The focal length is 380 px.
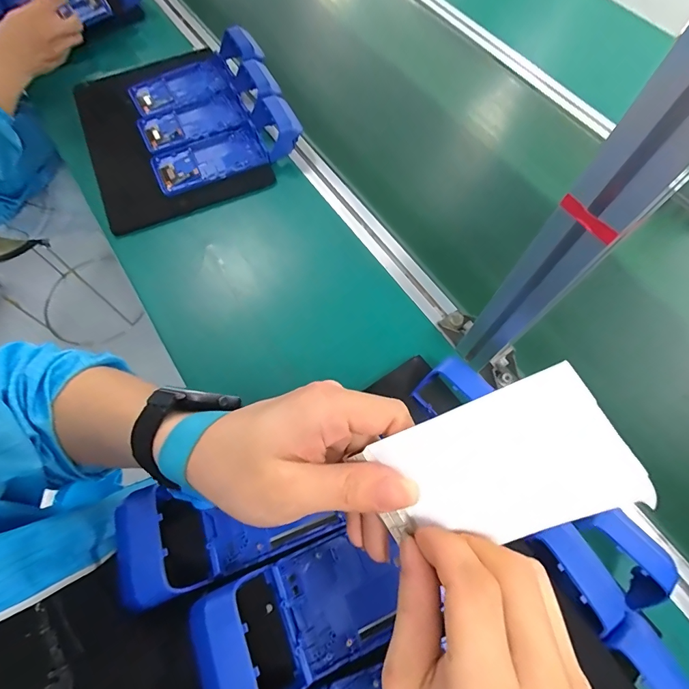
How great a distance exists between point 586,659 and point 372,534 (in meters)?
0.26

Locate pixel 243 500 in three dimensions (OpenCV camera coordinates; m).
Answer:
(-0.050, 0.077, 0.188)

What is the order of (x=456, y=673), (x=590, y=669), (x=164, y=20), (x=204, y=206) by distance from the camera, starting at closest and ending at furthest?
1. (x=456, y=673)
2. (x=590, y=669)
3. (x=204, y=206)
4. (x=164, y=20)

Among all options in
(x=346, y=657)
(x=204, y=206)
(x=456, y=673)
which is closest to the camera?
(x=456, y=673)

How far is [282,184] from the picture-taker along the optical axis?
0.60m

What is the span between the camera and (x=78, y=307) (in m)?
1.53

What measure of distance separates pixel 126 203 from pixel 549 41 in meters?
1.80

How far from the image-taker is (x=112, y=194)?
559 mm

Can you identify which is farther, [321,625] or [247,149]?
[247,149]

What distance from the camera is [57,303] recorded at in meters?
1.54

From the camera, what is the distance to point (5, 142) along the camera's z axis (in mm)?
612

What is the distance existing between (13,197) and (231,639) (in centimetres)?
101.7

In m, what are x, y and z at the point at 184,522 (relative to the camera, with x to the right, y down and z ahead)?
(-0.132, 0.146, 0.313)

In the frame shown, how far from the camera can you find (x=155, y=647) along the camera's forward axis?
0.853ft

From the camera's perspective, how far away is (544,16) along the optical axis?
1488 mm

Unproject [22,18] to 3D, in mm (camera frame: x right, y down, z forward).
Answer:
(-466, -471, 549)

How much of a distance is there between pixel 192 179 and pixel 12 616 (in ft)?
1.81

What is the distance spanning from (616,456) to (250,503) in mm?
164

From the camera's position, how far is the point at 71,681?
0.19m

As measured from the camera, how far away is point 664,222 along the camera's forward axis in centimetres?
67.1

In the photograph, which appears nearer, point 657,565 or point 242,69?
point 657,565

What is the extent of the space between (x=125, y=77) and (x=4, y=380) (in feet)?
2.35

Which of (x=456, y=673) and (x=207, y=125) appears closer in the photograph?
(x=456, y=673)
